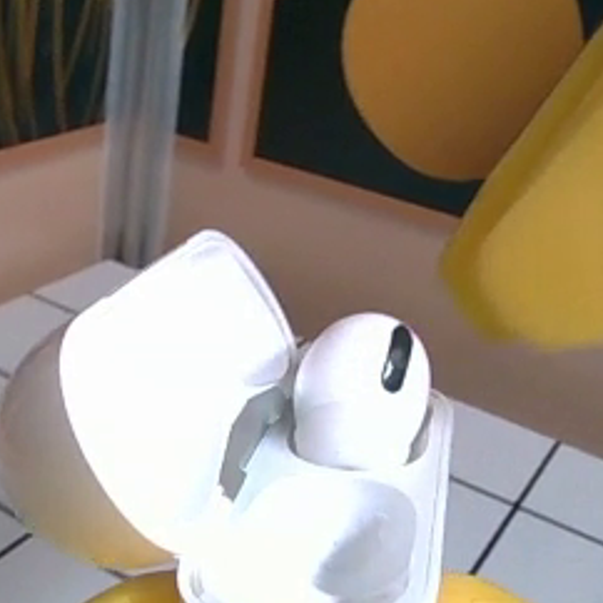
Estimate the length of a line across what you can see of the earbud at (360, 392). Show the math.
Real size ≈ 1.5 cm
Edges: (292, 392), (427, 392)
Size in pixels = 427 − 292 = 135 px
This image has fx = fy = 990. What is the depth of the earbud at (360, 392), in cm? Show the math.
Distance from the camera = focal length × real size ÷ size in pixels = 990 × 1.5 ÷ 135 = 11.0 cm
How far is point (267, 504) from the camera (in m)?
0.094
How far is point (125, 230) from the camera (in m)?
0.865
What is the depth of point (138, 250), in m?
0.860
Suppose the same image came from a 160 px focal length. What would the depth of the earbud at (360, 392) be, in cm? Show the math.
Distance from the camera = focal length × real size ÷ size in pixels = 160 × 1.5 ÷ 135 = 1.8 cm
